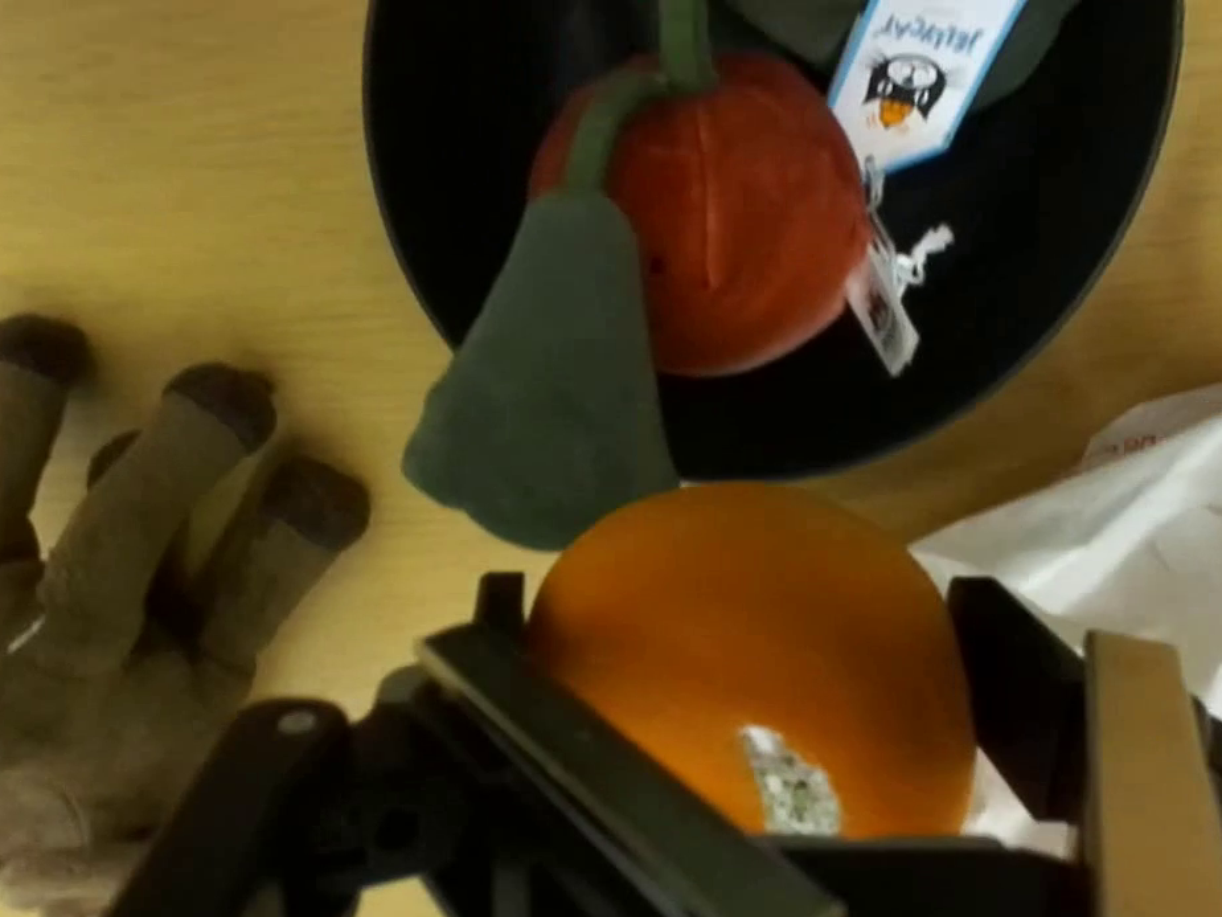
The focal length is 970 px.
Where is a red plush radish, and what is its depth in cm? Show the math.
Pixel: (750, 252)
Edges: (471, 516), (801, 79)
Size in pixels = sqrt((801 - 471)**2 + (516 - 79)**2) = 548 px
Physical size ~ 12.4 cm
Distance = focal length * physical size / size in pixels = 970 * 12.4 / 548 = 21.9 cm
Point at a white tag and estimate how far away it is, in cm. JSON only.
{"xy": [917, 80], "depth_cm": 25.5}
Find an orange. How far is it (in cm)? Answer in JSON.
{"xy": [750, 621], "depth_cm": 13.1}
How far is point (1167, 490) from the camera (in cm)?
30.7
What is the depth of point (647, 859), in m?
0.08
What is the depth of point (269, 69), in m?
0.27
